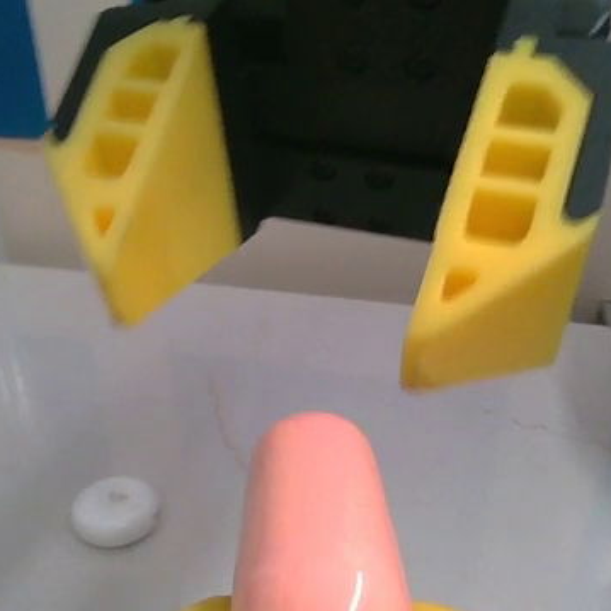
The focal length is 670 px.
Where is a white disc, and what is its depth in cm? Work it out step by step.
Location: (118, 511)
Endpoints: (72, 512), (157, 512)
Apparent span = 157 − 72 = 85 px
Actual span ≈ 4.7 cm
Depth = focal length × actual span / apparent span = 670 × 4.7 / 85 = 37.0 cm
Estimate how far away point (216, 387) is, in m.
0.53
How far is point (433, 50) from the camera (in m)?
0.15
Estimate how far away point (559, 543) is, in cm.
38.7
